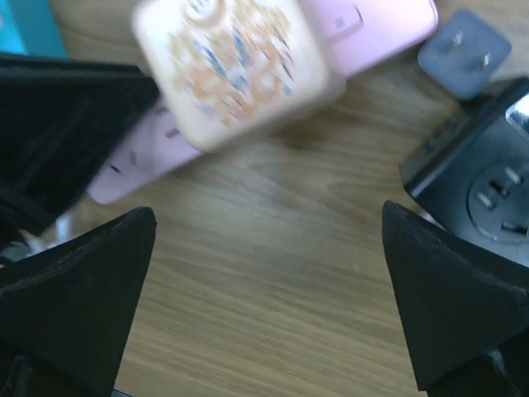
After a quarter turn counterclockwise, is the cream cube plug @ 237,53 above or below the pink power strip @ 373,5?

Below

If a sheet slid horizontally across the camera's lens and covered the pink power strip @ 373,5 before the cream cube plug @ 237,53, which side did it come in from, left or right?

Right

